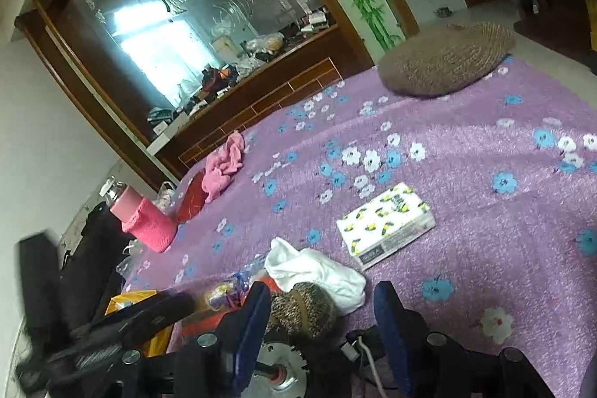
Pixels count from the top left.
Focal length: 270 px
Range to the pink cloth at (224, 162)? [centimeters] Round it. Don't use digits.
fifty-four centimetres
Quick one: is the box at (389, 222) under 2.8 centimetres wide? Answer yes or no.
no
